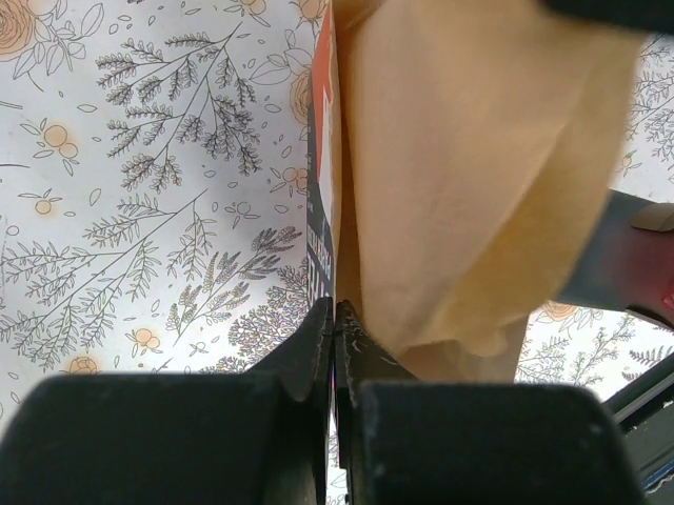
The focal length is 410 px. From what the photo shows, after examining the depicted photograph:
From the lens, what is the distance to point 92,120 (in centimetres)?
23.8

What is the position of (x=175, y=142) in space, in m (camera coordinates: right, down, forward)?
(-0.099, -0.069, 0.249)

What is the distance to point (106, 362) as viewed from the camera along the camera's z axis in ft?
0.87

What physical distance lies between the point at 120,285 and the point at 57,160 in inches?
3.23

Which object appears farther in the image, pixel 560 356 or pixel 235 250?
pixel 560 356

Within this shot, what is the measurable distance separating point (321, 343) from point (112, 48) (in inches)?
9.10

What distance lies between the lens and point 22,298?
24.8cm

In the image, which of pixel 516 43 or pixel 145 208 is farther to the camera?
pixel 145 208

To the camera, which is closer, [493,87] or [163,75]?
[493,87]

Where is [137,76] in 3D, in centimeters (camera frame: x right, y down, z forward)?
(-11.8, -10.6, 23.8)

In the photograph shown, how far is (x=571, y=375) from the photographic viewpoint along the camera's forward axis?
340mm

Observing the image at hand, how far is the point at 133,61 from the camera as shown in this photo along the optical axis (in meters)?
0.24

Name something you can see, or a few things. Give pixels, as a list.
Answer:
- filter (462, 179)

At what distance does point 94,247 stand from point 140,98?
9.5 centimetres

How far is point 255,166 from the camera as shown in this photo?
0.26 metres

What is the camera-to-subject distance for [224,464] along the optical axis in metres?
0.03

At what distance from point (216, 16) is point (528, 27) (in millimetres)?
229

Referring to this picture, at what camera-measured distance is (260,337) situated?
28.2 centimetres
